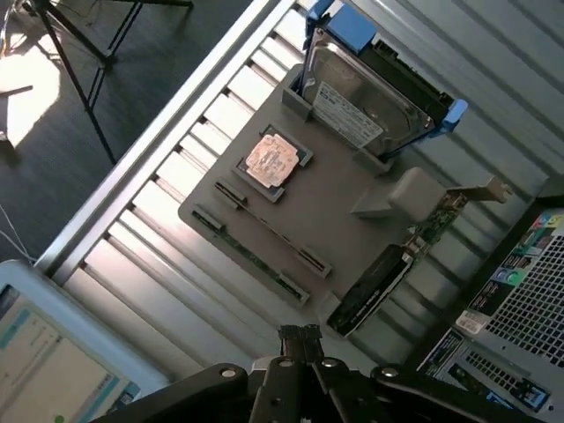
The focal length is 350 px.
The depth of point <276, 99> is 365 millimetres.
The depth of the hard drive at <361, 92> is 242 millimetres.
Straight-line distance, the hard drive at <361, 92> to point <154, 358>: 327 millimetres.
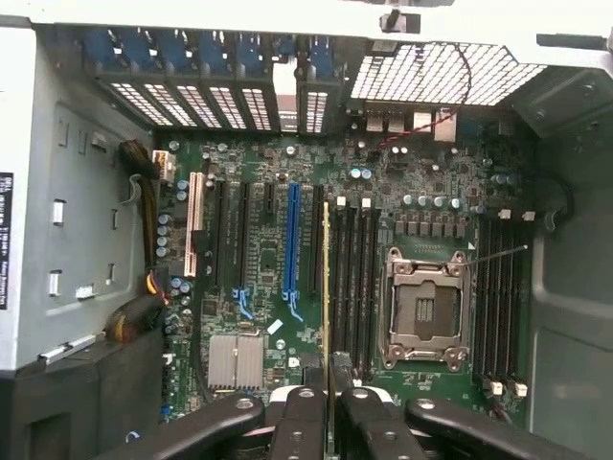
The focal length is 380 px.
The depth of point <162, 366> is 315 millimetres.
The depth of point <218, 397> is 314 millimetres.
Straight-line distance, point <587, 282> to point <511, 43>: 183 millimetres.
